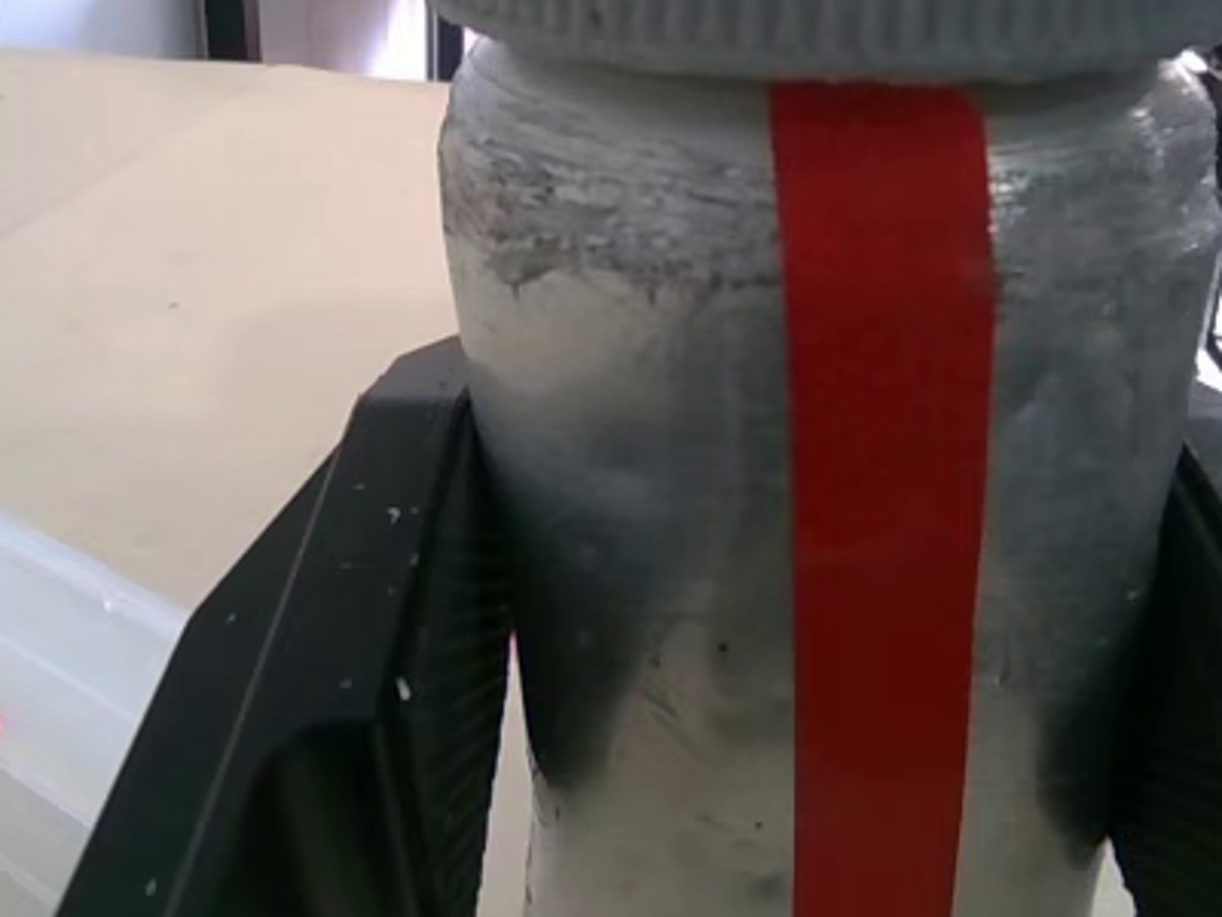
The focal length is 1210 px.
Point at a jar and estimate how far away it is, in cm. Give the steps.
Location: (630, 683)
Edges: (475, 412), (1186, 412)
Size in pixels = 1186 - 475 = 711 px
Physical size ≈ 4.2 cm
Distance from the camera = focal length * physical size / size in pixels = 1210 * 4.2 / 711 = 7.1 cm
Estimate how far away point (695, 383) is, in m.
0.062
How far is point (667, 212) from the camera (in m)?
0.060
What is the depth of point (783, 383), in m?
0.060
